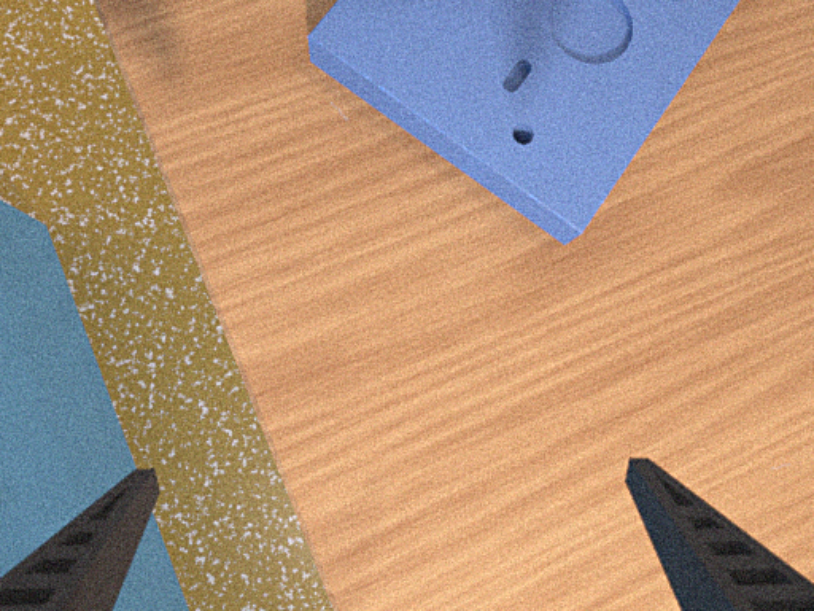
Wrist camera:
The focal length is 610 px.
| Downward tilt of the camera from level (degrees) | 80 degrees |
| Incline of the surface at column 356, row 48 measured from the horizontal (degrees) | 0 degrees |
